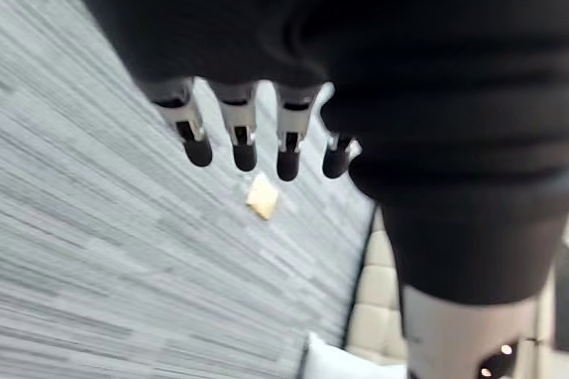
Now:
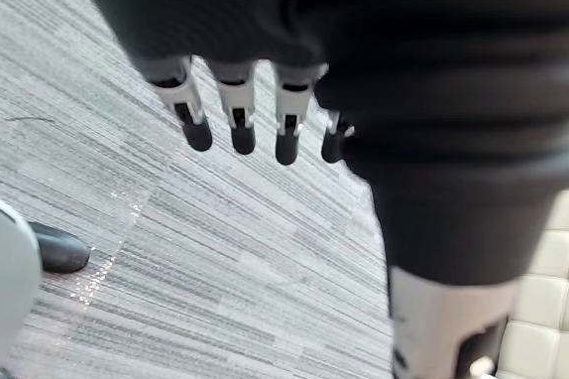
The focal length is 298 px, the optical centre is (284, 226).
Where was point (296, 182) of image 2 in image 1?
[162, 166]
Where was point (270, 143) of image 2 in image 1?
[131, 121]
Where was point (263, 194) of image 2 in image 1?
[120, 176]
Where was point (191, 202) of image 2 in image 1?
[20, 177]
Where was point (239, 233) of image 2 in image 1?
[87, 217]
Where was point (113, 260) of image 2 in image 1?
out of view
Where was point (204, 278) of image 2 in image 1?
[37, 267]
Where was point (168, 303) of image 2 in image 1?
out of view
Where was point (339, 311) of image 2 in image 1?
[207, 299]
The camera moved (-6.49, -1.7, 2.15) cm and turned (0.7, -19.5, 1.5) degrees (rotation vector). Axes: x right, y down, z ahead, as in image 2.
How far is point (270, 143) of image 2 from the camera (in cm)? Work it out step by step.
Same point in image 1: (131, 121)
Lens distortion: small
With the camera's turn undone = (131, 121) rotated by (-0.7, 19.5, -1.5) degrees = (242, 138)
Shift in x = 242 - 270 = -28 px
Pixels from centre = 242 - 284 = -42 px
Depth = (focal length · move right - pixels from centre · move ahead) / shift = (298 · (-6.49) - (-42) · 2.15) / (-28) = (-1934.02 - (-90.3)) / (-28) = -1843.72 / (-28) = 65.8 cm
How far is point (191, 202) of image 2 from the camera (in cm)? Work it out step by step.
Same point in image 1: (20, 177)
Lens distortion: small
With the camera's turn undone = (20, 177) rotated by (-0.7, 19.5, -1.5) degrees = (163, 194)
Shift in x = 163 - 191 = -28 px
Pixels from centre = 163 - 284 = -121 px
Depth = (focal length · move right - pixels from centre · move ahead) / shift = (298 · (-6.49) - (-121) · 2.15) / (-28) = (-1934.02 - (-260.15)) / (-28) = -1673.87 / (-28) = 59.8 cm
